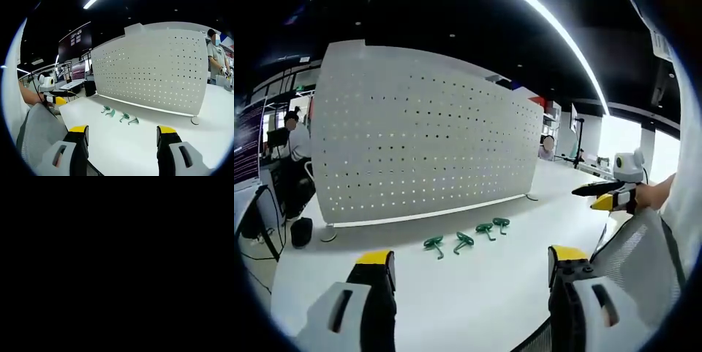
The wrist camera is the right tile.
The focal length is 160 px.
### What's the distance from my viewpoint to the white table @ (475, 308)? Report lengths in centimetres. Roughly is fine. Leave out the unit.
16

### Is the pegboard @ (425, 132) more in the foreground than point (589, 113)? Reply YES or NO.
YES

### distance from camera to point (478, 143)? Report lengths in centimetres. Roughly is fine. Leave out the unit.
41

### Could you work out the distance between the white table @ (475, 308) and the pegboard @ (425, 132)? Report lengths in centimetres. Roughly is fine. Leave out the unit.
34

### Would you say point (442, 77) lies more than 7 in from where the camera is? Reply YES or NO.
YES

